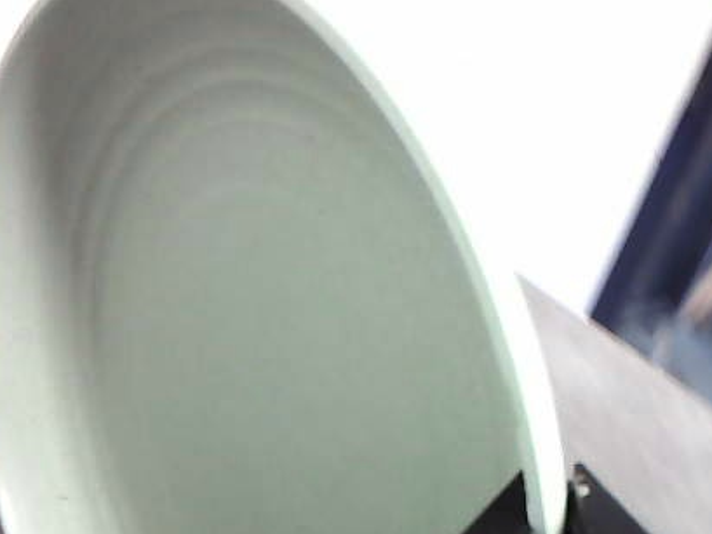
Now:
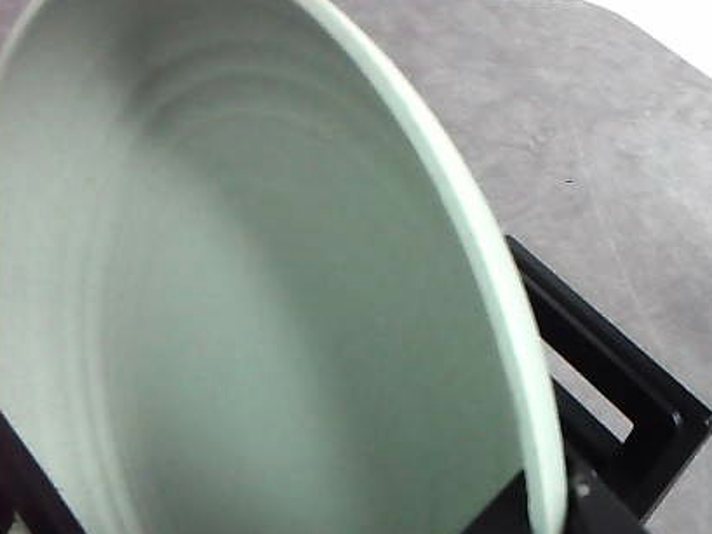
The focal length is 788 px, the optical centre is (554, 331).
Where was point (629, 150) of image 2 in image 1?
hidden
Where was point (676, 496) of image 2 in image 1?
out of view
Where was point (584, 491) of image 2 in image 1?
on the gripper
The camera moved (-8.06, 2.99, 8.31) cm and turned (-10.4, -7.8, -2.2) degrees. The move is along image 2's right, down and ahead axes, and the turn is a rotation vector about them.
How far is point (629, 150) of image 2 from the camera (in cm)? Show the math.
Match in image 1: hidden, so can't triangulate
Depth ~ 66.1 cm
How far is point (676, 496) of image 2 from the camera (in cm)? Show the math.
Match in image 1: out of view, so can't triangulate
Depth ~ 37.6 cm
